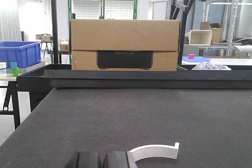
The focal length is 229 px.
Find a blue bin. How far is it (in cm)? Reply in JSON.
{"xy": [7, 53], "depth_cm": 158.5}
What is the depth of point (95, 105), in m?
0.787
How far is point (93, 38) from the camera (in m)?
0.989
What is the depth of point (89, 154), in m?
0.102
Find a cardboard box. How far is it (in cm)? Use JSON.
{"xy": [124, 44], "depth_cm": 99.4}
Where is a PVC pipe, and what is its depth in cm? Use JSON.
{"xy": [155, 151], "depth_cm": 46.1}
